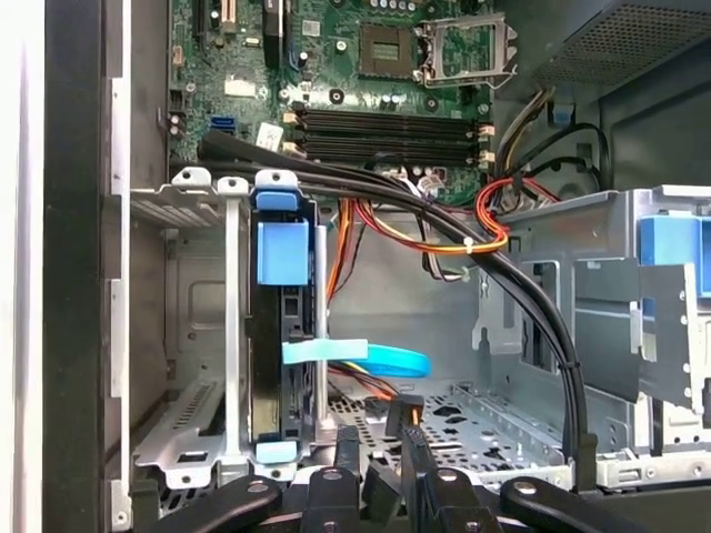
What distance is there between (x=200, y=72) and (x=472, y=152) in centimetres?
21.1

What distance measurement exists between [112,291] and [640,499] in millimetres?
242

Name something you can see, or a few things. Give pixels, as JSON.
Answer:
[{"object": "blue data cable", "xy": [370, 361]}]

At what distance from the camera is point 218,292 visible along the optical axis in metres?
0.330

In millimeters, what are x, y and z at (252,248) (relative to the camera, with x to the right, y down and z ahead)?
(-44, -10, 186)

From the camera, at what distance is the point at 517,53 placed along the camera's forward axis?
1.060 ft

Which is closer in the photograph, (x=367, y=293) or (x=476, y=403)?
(x=476, y=403)

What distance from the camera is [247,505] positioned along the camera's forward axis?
9.8 centimetres

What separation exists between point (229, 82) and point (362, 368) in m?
0.227

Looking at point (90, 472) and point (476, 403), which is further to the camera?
point (476, 403)

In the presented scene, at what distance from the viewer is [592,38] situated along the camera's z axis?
27.0cm

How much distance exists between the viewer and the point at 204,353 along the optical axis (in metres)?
0.327

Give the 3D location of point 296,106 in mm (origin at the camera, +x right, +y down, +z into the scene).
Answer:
(-42, -116, 307)

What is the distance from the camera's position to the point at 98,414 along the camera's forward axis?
158 mm

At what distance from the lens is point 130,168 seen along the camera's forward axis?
0.169 m

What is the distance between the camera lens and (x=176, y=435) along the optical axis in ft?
0.686

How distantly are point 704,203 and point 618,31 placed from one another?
0.407ft

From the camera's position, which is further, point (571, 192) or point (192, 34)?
point (571, 192)
